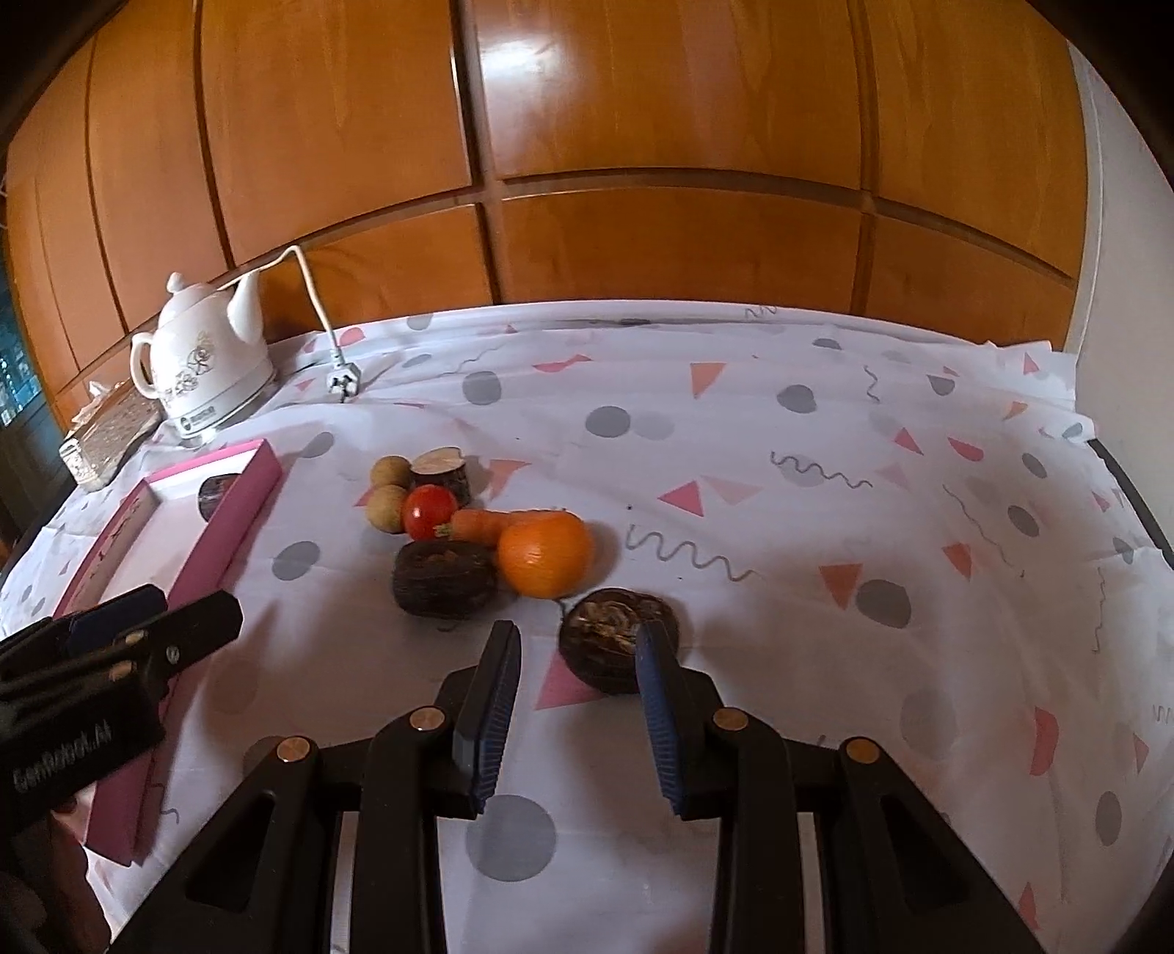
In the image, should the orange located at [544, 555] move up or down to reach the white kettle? Up
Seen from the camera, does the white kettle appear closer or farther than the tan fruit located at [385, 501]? Farther
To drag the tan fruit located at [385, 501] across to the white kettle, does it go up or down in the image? Up
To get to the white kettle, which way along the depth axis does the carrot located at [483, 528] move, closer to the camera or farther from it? Farther
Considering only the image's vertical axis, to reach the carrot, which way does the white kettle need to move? Down
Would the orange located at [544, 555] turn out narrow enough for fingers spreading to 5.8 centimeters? Yes
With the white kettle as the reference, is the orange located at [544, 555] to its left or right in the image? Right
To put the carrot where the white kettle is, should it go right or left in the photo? Left
